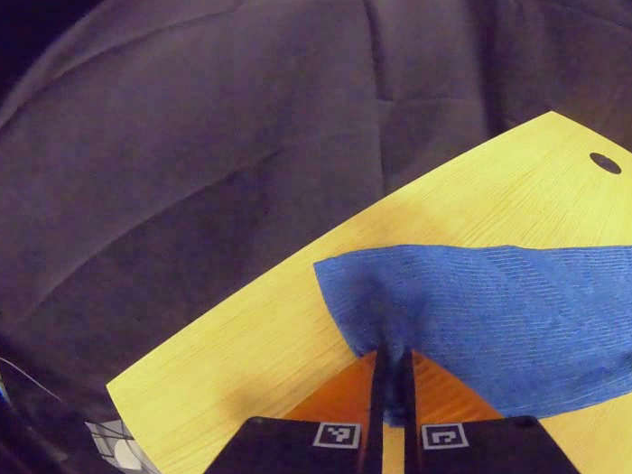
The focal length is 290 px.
What depth would a depth sensor at the camera report for point (410, 250)? Round it. Use a full sentence. The scene depth at point (410, 250) is 18 cm.
Find the depth of point (424, 258). Round it. Use a full sentence. From the lens, point (424, 258) is about 17 cm away.
What's the spatial distance between the blue sleeve near (519, 323) and point (226, 274)? Round it. Use a full sentence. Measured point to point, the blue sleeve near (519, 323) and point (226, 274) are 60 cm apart.
How far back from the lens is the booth wall near (194, 152)? Round it. Use a full sentence. Seen from the camera, the booth wall near (194, 152) lies at a depth of 46 cm.
How much distance lies between the booth wall near (194, 152) and point (410, 250), point to point? Round it. Use a full sentence. distance from the booth wall near (194, 152) to point (410, 250) is roughly 43 cm
